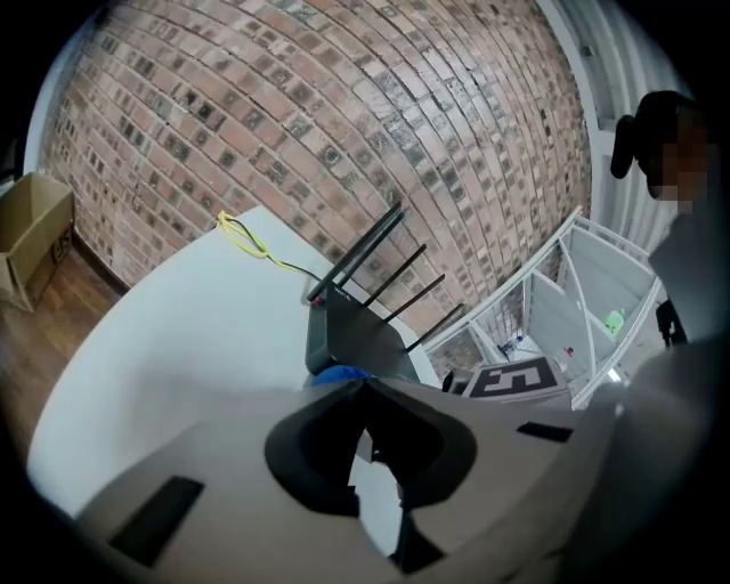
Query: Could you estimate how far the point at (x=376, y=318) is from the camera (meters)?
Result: The depth of the point at (x=376, y=318) is 0.382 meters.
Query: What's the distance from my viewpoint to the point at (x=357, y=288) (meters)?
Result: The camera is separated from the point at (x=357, y=288) by 0.585 meters.
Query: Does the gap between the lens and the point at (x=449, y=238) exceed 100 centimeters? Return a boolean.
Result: False
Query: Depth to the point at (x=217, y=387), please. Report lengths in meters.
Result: In this image, the depth of the point at (x=217, y=387) is roughly 0.105 meters.
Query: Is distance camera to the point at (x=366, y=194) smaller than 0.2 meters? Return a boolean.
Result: False
